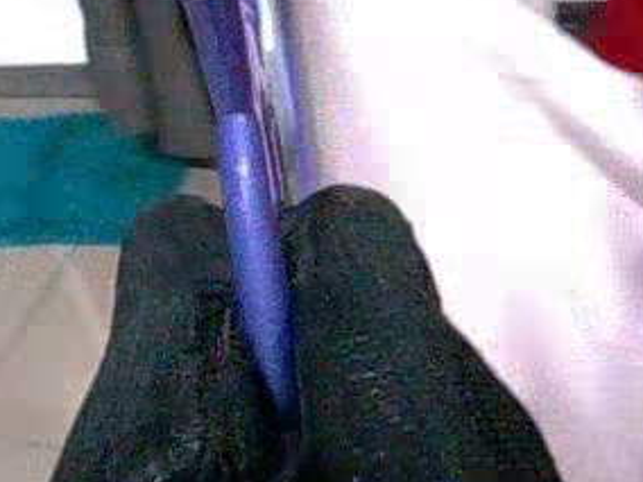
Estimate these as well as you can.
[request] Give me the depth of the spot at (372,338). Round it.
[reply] ~7 cm
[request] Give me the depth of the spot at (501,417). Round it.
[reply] ~7 cm
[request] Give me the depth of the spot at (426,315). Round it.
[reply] ~7 cm
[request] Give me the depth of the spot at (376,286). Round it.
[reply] ~7 cm
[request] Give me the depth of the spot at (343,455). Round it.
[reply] ~6 cm
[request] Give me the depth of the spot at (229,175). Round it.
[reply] ~8 cm
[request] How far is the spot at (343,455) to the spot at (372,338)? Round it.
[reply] ~1 cm
